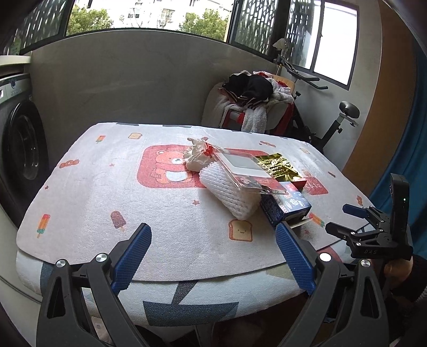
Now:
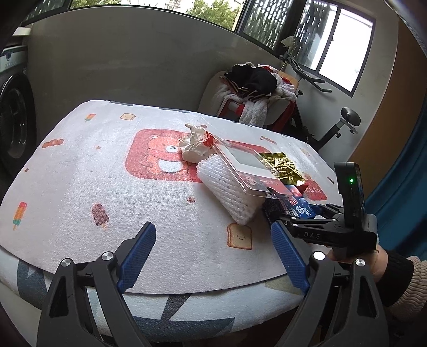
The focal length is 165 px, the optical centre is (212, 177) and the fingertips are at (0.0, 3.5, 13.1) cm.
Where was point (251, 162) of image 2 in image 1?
[246, 165]
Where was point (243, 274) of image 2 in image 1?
[244, 263]
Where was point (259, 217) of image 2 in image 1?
[258, 213]
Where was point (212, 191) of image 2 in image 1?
[213, 193]
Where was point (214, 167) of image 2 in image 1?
[213, 172]
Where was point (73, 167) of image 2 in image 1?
[90, 182]
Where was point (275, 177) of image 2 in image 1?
[270, 176]
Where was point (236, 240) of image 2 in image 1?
[237, 233]
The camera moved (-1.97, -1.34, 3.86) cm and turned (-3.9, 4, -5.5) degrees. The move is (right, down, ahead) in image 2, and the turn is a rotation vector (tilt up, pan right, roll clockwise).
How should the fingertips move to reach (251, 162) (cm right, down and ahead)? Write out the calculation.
In image 1: (246, 165)
Lens distortion: small
Corrected for the turn = (246, 165) rotated by (3.9, -4, 5.5) degrees = (236, 157)
Disparity in x = 236 - 251 = -15 px
Pixels from centre = 236 - 212 = 24 px
Depth = (focal length * move right - pixels from centre * move ahead) / disparity = (165 * (-1.97) - 24 * 3.86) / (-15) = (-325.05 - 92.64) / (-15) = -417.69 / (-15) = 27.8 cm
Right of the camera: about 6.8 cm
Down from the camera: about -2.6 cm
Offset = (right, down, depth) - fingertips = (6.8, -2.6, 27.8) - (0.0, 3.5, 13.1) = (6.8, -6.1, 14.7) cm
Between the fingers? no
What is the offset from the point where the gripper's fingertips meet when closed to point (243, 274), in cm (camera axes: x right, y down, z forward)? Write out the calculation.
In image 1: (244, 263)
Lens distortion: too large to triangulate
Estimated depth: about 18.3 cm
Right of the camera: about 4.0 cm
Down from the camera: about 12.6 cm
Offset = (right, down, depth) - fingertips = (4.0, 12.6, 18.3) - (0.0, 3.5, 13.1) = (4.0, 9.1, 5.2) cm
Between the fingers? no
